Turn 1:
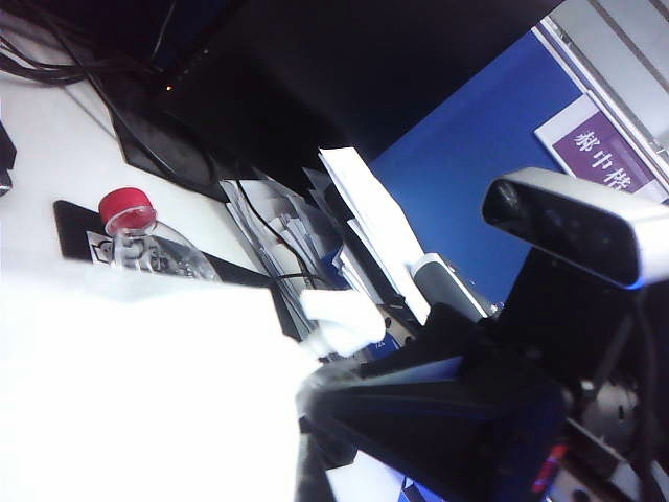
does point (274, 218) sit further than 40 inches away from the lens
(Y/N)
N.

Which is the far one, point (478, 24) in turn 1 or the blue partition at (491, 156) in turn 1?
The more distant is the blue partition at (491, 156) in turn 1.

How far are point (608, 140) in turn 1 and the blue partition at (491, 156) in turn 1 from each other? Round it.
Close to 6 inches.

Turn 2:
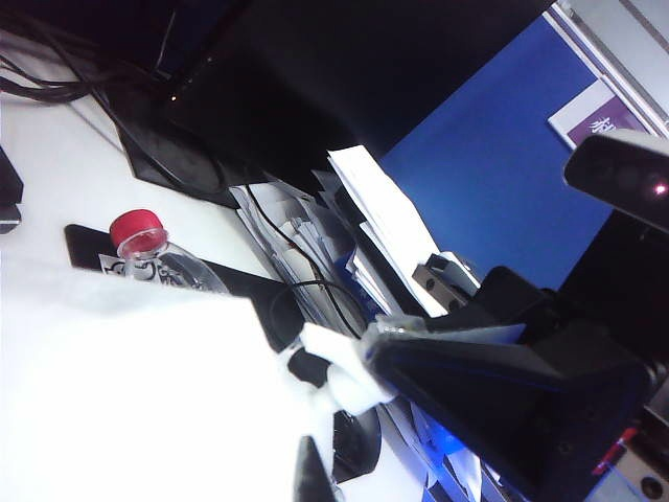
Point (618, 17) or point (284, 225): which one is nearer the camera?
It looks like point (284, 225) is nearer.

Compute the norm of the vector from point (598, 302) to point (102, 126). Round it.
roughly 17 inches

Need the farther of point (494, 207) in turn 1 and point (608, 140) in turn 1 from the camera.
The more distant is point (608, 140) in turn 1.

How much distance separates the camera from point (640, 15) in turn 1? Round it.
Close to 27 inches.

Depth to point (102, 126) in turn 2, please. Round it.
Somewhere near 17 inches.

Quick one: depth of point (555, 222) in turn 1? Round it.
The camera is 7 inches from point (555, 222) in turn 1.

